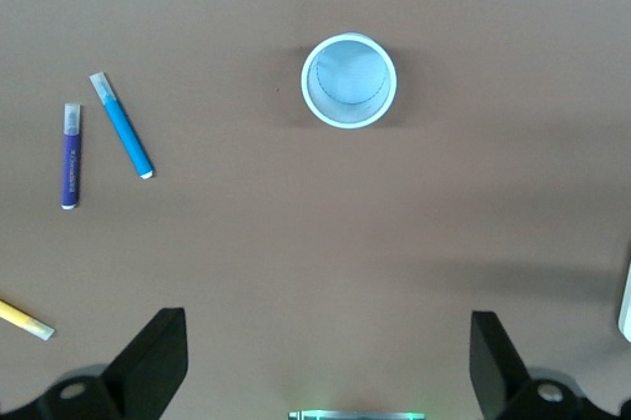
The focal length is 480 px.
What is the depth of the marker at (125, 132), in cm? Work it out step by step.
True size ~ 13.3 cm
Endpoints: (96, 74), (148, 177)
Size in pixels = sqrt((148 - 96)**2 + (177 - 74)**2) = 115 px
Depth = focal length * true size / size in pixels = 480 * 13.3 / 115 = 55.5 cm
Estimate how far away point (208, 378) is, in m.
0.667
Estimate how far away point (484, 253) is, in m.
0.616
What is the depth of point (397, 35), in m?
0.543
